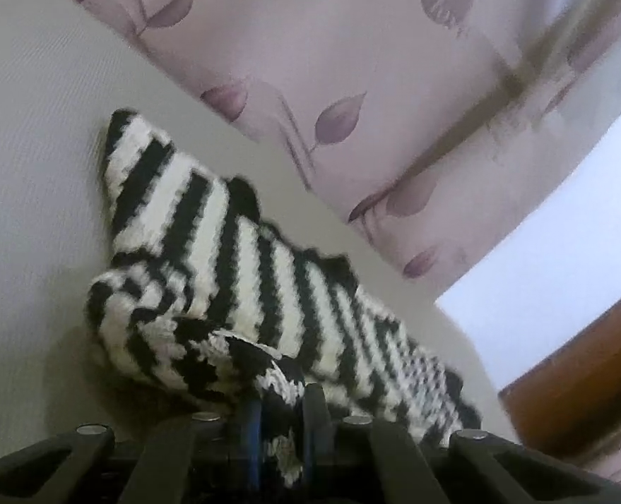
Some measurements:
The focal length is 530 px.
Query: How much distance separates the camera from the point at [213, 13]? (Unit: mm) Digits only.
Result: 559
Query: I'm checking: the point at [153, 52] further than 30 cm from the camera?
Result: Yes.
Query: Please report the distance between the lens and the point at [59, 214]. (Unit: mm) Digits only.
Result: 292
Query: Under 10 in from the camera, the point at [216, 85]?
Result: No.
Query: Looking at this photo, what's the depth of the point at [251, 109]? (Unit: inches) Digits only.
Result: 26.4
